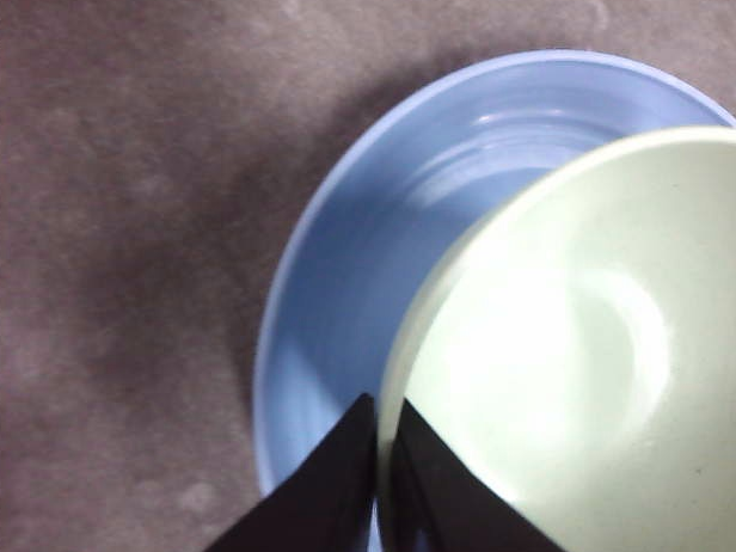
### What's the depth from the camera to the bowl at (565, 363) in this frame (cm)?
16.1

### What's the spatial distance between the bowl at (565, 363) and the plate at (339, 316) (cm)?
6.9

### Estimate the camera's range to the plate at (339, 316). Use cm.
15.9

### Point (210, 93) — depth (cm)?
16.3

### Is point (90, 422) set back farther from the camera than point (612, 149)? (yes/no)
Yes

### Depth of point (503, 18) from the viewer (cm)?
18.8

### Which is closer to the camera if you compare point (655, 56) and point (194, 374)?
point (194, 374)

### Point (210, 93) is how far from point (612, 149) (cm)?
11.4

